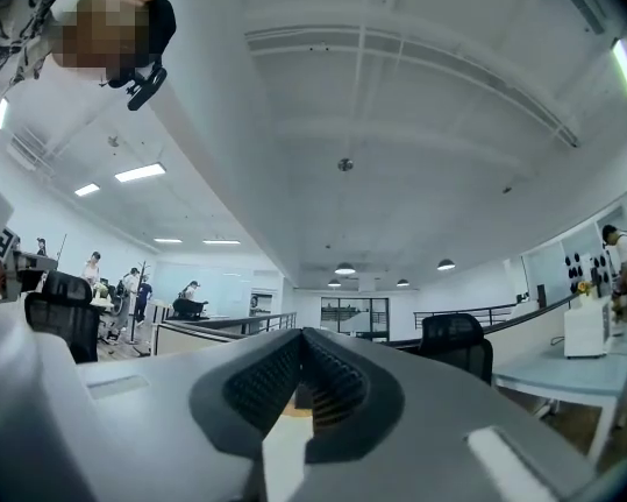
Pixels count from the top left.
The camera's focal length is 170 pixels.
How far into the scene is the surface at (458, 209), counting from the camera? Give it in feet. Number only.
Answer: 12.0
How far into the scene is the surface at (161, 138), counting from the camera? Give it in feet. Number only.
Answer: 6.9
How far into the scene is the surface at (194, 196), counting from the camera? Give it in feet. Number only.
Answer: 12.1
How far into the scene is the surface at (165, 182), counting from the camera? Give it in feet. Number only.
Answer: 10.2
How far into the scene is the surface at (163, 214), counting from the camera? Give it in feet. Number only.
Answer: 14.1
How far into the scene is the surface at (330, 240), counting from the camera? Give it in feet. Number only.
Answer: 17.7
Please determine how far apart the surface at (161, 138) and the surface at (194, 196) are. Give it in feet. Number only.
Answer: 5.7
